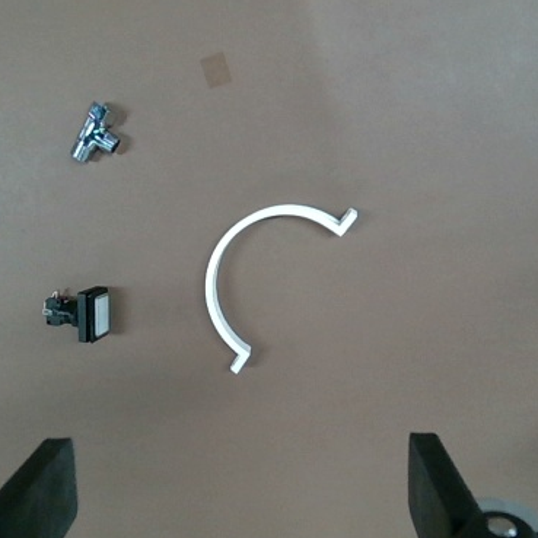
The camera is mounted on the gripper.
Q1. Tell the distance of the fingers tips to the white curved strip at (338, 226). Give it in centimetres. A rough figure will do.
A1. 39

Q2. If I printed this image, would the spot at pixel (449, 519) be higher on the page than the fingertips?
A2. no

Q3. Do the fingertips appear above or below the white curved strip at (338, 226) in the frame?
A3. below

